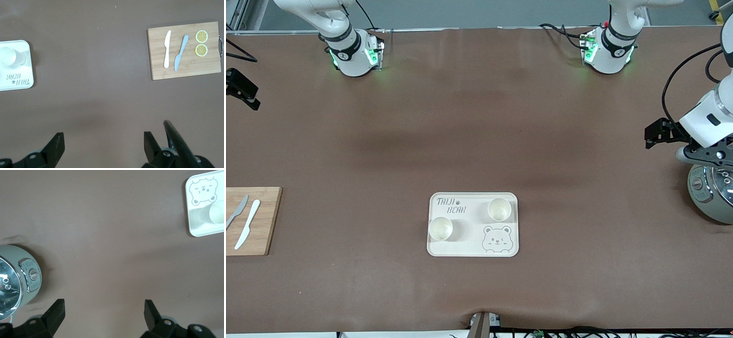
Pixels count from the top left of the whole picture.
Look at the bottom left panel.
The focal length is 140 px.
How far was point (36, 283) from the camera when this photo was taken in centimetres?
49.0

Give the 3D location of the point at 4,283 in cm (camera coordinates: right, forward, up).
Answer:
(-36.2, 45.0, -9.3)

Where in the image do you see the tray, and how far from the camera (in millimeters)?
(201, 231), 522 millimeters

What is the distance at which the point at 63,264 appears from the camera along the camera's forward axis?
0.55 metres

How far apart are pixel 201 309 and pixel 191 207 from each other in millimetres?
430

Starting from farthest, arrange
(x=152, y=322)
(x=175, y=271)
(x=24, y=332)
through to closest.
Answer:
(x=175, y=271), (x=152, y=322), (x=24, y=332)

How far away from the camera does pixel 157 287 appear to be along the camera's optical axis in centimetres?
56.7

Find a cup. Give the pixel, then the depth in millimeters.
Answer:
(217, 212), 486 millimeters

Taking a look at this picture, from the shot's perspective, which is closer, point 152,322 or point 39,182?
point 152,322

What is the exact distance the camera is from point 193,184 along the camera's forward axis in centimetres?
49.3

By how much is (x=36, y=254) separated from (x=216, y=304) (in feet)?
2.57

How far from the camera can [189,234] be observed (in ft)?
1.73

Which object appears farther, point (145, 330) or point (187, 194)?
point (145, 330)

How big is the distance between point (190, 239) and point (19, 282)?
2.057 ft

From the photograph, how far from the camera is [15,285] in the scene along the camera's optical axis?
18.00 inches

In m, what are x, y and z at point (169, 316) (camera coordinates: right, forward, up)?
(0.248, 0.589, -0.268)

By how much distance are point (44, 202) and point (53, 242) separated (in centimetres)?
15.4

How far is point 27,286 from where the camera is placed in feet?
1.47

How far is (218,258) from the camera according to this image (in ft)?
1.79
